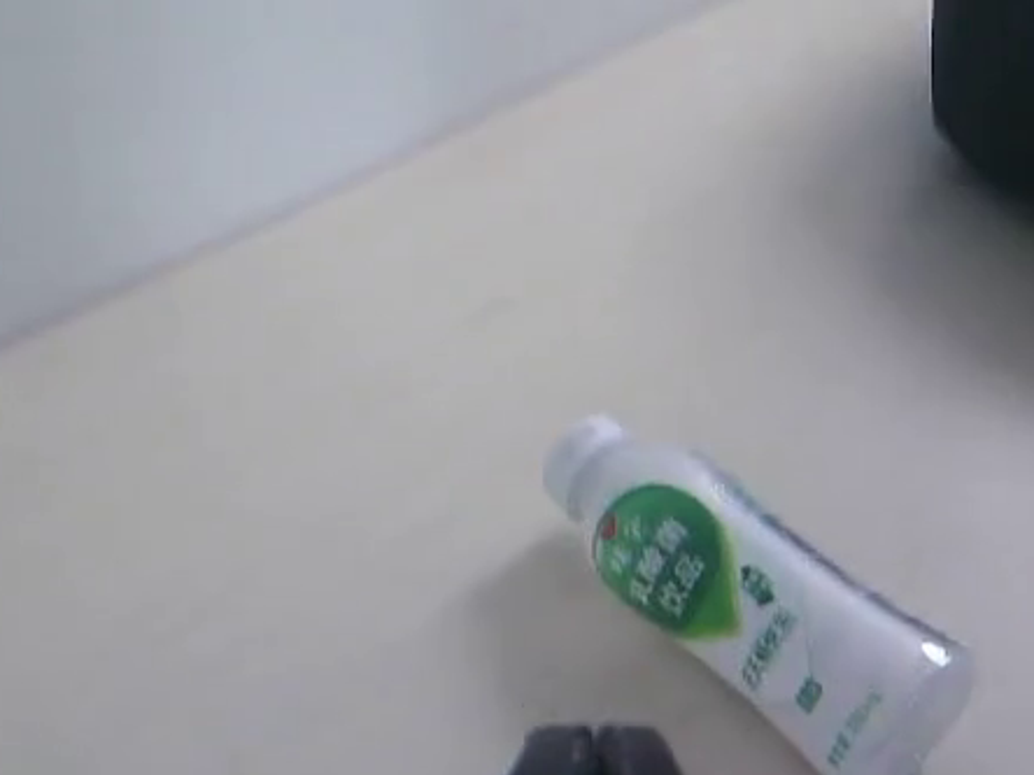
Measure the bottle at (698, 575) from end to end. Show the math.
True size ≈ 18.3 cm
Endpoints: (546, 464), (934, 746)
Size in the image = √((934 - 546)² + (746 - 464)²) = 480 px
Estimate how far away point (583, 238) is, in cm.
63.3
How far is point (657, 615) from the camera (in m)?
0.42
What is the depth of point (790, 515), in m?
0.49
